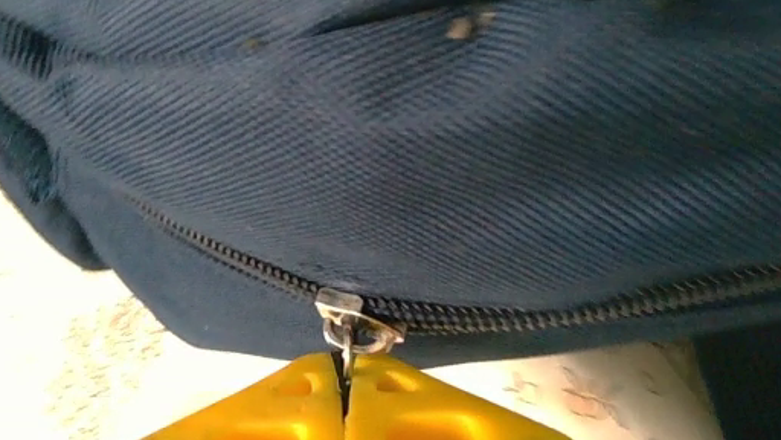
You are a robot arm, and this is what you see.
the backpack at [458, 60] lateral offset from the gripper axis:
right 1.2 cm
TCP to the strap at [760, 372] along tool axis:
3.5 cm
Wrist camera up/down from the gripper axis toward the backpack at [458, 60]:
up
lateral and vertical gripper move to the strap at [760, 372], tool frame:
right 10.0 cm, then down 3.3 cm
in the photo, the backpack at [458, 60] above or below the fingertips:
above
